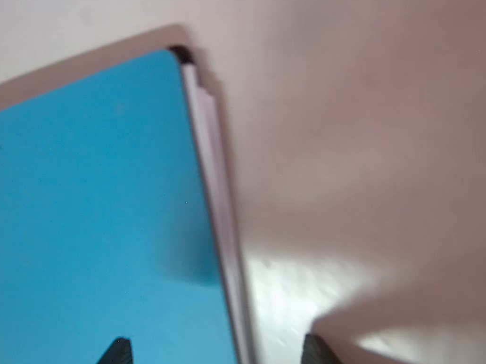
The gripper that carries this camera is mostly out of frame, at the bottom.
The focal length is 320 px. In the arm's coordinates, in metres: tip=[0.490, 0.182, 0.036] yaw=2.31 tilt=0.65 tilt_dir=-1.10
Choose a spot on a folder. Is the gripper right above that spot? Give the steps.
Folder: pixel (82, 210)
Where the gripper would land: (236, 323)
Error right in the image ≈ -0.068 m
Error up in the image ≈ 0.024 m
Image right, in the arm's axes = (cos(yaw), sin(yaw)) = (cos(2.31), sin(2.31)) = (-0.674, 0.739)
Image up, in the arm's axes = (-sin(yaw), cos(yaw)) = (-0.739, -0.674)
Move = error right × image right + error up × image up = -0.068 × (-0.674, 0.739) + 0.024 × (-0.739, -0.674) = (0.028, -0.066) m
Target = tip + move = (0.490, 0.182) + (0.028, -0.066) = (0.518, 0.116) m
Length of the move = √(0.028² + (-0.066)²) = 0.072 m
Lined up (within 0.02 m)? 0.072 ≥ 0.02, so no
